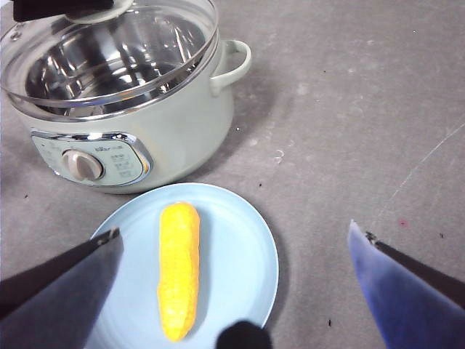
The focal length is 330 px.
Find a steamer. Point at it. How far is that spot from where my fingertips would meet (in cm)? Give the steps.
Where the fingertips would meet: pixel (238, 236), depth ~ 13.4 cm
Steamer: pixel (195, 128), depth ~ 35.2 cm
Ahead = object depth - fingertip depth = 35.2 - 13.4 = 21.8 cm
Right of the fingertips ~ -4.6 cm
Down from the fingertips ~ -7.4 cm
Distance = sqrt(ahead**2 + right**2 + down**2) = sqrt(21.8**2 + (-4.6)**2 + (-7.4)**2) = 23.5 cm
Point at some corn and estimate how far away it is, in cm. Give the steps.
Location: (180, 269)
Edge pixels: (159, 271), (199, 272)
Size in the image = sqrt((199 - 159)**2 + (272 - 271)**2) = 40 px
Real size ~ 3.7 cm
Depth = focal length * real size / size in the image = 330 * 3.7 / 40 = 30.5 cm
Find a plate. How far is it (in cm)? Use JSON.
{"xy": [243, 250], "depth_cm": 34.0}
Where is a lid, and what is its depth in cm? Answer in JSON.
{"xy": [109, 68], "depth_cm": 45.8}
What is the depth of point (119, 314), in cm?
31.4
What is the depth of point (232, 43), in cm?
37.2
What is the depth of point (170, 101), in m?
0.311
